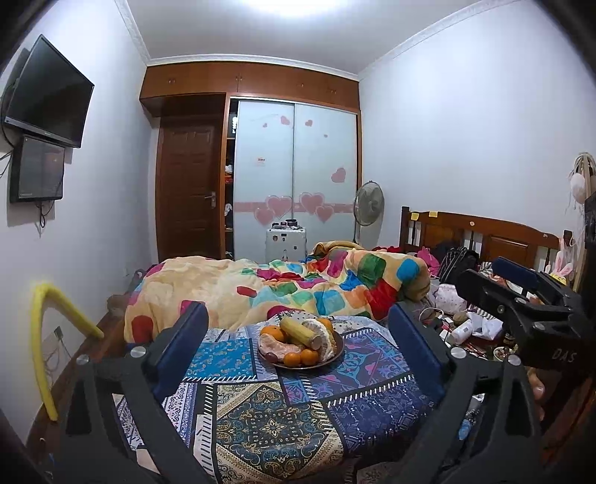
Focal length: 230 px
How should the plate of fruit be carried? Keep it level, gripping the rim
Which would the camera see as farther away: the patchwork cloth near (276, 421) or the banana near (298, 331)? the banana
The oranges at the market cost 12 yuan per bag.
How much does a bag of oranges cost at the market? A bag of oranges costs 12 yuan.
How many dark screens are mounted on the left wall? There are two dark screens on the left wall.
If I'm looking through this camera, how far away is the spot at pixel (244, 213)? 227.7 cm
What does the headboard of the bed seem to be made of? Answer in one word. Wood
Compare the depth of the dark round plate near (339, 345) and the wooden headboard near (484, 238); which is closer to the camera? the dark round plate
